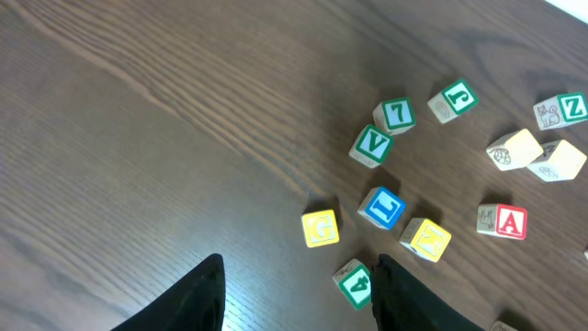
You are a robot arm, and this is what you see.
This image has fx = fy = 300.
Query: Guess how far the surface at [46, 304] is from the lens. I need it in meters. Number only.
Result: 0.286
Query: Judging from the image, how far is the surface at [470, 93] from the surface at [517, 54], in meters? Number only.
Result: 0.106
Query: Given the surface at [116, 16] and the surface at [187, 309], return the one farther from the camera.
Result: surface at [116, 16]
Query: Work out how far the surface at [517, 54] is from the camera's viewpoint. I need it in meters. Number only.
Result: 0.343
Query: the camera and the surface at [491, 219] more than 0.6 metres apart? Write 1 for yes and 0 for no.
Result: 0
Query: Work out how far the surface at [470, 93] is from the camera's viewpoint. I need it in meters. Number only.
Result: 0.300
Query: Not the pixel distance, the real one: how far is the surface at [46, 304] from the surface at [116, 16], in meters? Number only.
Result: 0.309
